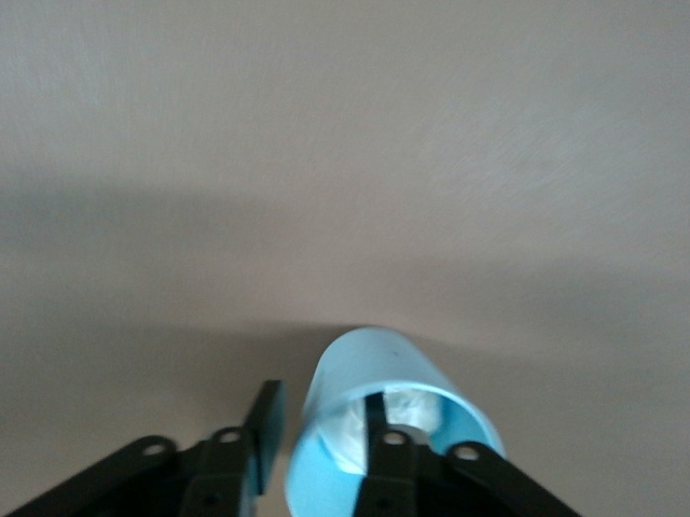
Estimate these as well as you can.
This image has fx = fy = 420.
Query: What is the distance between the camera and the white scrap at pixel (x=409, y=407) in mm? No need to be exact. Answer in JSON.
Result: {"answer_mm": 181}
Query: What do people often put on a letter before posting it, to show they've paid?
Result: A postage stamp
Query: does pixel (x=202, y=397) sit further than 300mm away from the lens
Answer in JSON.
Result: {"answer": false}
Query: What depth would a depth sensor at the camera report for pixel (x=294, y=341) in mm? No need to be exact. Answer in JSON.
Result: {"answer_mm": 207}
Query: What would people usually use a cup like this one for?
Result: A cup is normally used for holding drinks.
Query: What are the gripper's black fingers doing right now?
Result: One finger reaches into the open end of the light blue cup while the other is outside it.
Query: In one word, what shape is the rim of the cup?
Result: Round
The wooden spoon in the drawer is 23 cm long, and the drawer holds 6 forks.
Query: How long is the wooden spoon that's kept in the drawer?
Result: The wooden spoon is 23 cm long.
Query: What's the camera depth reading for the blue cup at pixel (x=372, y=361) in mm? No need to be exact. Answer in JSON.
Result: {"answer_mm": 159}
